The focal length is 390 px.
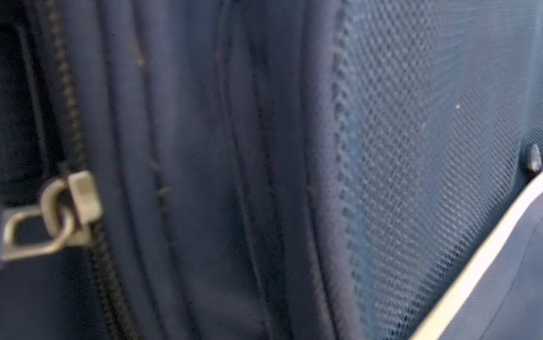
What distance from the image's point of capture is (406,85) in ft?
0.27

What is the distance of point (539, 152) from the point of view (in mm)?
187

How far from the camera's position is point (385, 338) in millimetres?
100

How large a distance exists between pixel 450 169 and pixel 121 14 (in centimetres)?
9.1

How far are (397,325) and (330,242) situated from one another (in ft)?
0.14

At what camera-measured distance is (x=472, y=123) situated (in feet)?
0.39

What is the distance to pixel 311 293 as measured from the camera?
3.13 inches

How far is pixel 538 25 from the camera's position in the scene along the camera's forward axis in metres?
0.16

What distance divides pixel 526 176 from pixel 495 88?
7.5 centimetres

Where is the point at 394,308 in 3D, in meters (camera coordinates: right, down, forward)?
(0.033, 0.035, 0.102)

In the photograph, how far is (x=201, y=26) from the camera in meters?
0.07

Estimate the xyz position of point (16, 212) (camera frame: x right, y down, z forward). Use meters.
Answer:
(-0.044, 0.007, 0.083)

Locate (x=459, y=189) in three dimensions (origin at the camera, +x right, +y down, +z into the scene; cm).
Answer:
(6.1, 0.6, 11.8)

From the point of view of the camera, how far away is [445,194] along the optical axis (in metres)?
0.11

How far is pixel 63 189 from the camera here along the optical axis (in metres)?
0.08
